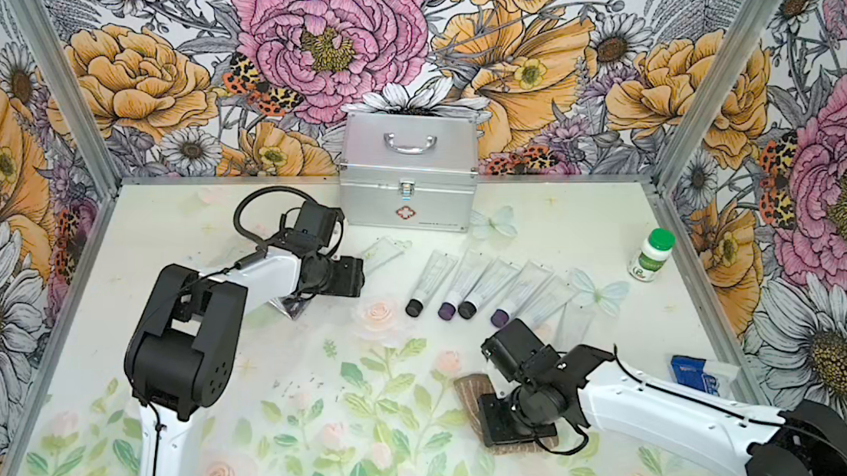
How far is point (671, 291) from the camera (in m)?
1.062
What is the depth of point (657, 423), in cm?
54.2
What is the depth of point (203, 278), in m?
0.609
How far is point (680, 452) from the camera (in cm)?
53.5
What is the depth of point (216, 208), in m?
1.207
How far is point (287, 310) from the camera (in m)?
1.032
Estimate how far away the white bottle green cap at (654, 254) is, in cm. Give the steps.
Endpoints: (638, 279), (670, 228)
True size ~ 11.1 cm
Size in pixels = sqrt((670 - 638)**2 + (279 - 228)**2) = 60 px
Focal length ~ 580 px
Distance from the camera = focal length * true size / size in pixels = 580 * 11.1 / 60 = 107.3 cm
